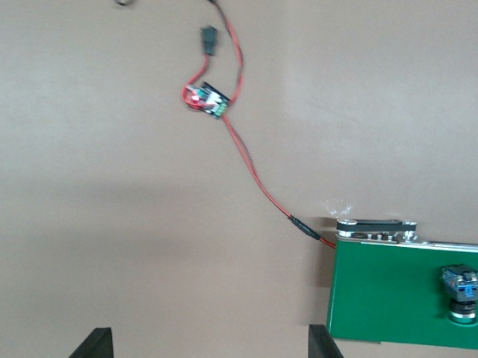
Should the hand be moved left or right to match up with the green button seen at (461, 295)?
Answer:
right
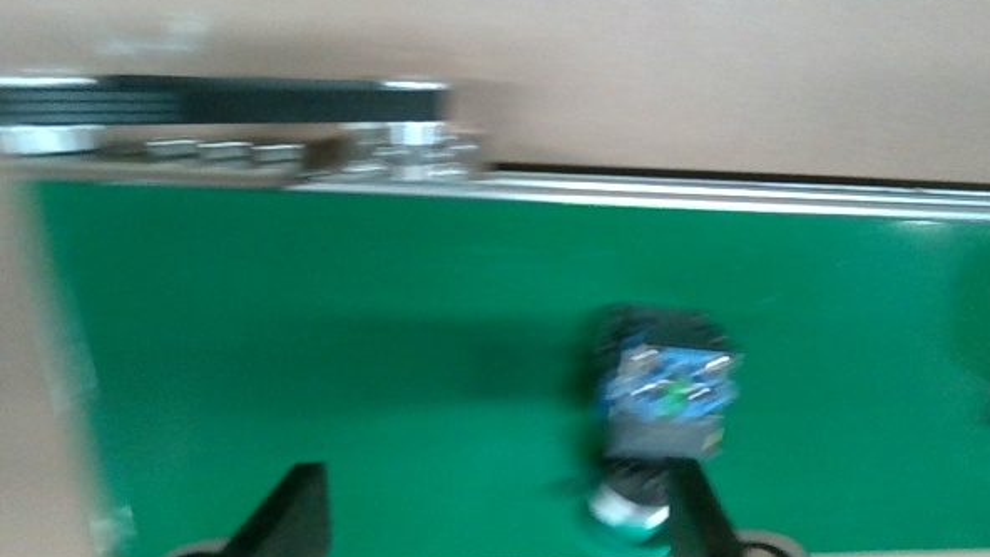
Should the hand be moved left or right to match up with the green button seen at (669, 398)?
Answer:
right
